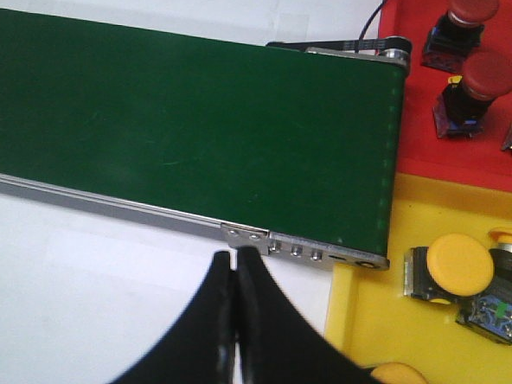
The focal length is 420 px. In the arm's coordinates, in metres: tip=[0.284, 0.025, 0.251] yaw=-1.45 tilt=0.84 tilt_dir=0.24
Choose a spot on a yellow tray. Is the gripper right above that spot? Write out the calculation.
Yellow tray: at (425, 220)
Going straight down, the gripper lands at: (277, 337)
Gap right in the image ~ 0.123 m
Gap up in the image ~ 0.090 m
Image right, in the arm's axes = (cos(yaw), sin(yaw)) = (cos(-1.45), sin(-1.45)) = (0.121, -0.993)
Image up, in the arm's axes = (-sin(yaw), cos(yaw)) = (0.993, 0.121)
Move = gap right * image right + gap up * image up = 0.123 * (0.121, -0.993) + 0.090 * (0.993, 0.121) = (0.104, -0.111) m
Goal = tip + move = (0.284, 0.025) + (0.104, -0.111) = (0.388, -0.086) m
Distance to move = sqrt(0.104**2 + (-0.111)**2) = 0.152 m
Lined up (within 0.02 m)? 0.152 >= 0.02, so no
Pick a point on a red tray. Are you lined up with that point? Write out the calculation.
Red tray: at (417, 99)
Going straight down, the gripper lands at: (277, 337)
Gap right in the image ~ 0.138 m
Gap up in the image ~ 0.202 m
Image right, in the arm's axes = (cos(yaw), sin(yaw)) = (cos(-1.45), sin(-1.45)) = (0.121, -0.993)
Image up, in the arm's axes = (-sin(yaw), cos(yaw)) = (0.993, 0.121)
Move = gap right * image right + gap up * image up = 0.138 * (0.121, -0.993) + 0.202 * (0.993, 0.121) = (0.217, -0.113) m
Goal = tip + move = (0.284, 0.025) + (0.217, -0.113) = (0.501, -0.088) m
Distance to move = sqrt(0.217**2 + (-0.113)**2) = 0.245 m
Lined up (within 0.02 m)? 0.245 >= 0.02, so no
